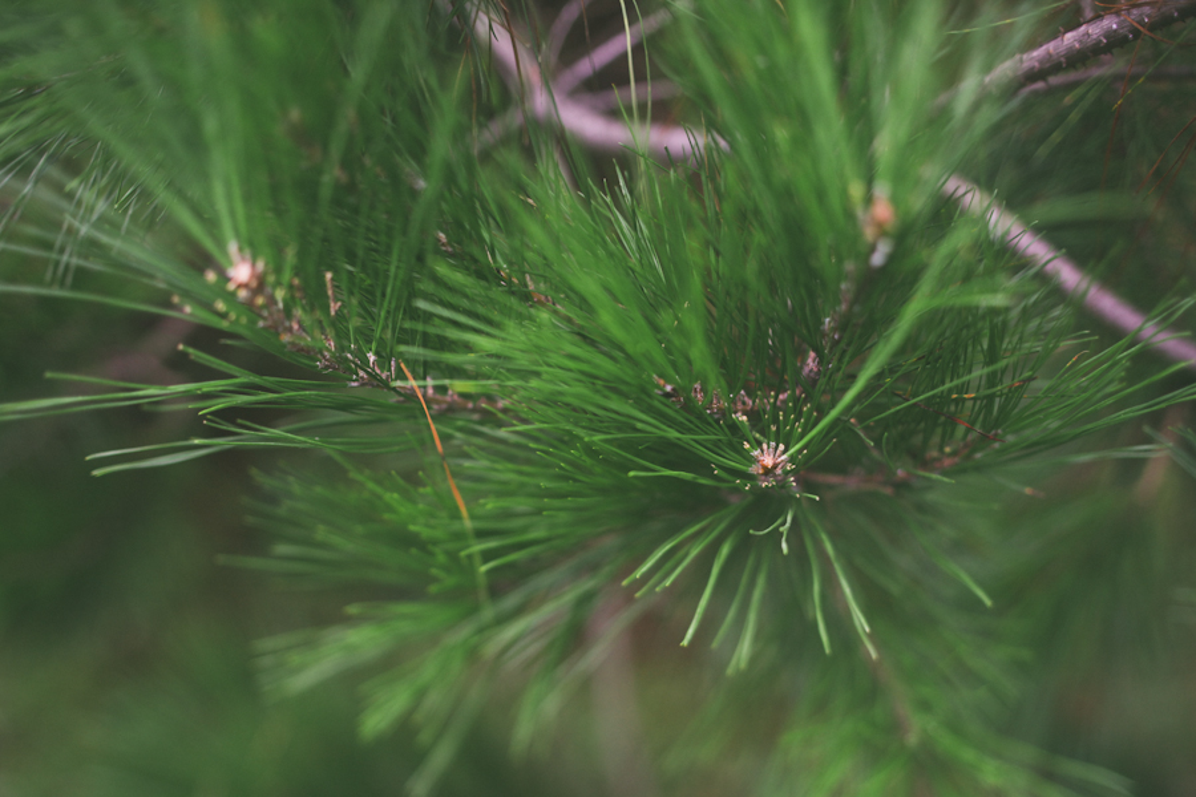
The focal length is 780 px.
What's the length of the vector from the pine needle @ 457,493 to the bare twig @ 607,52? 7.5in
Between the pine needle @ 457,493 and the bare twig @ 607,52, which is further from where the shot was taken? The bare twig
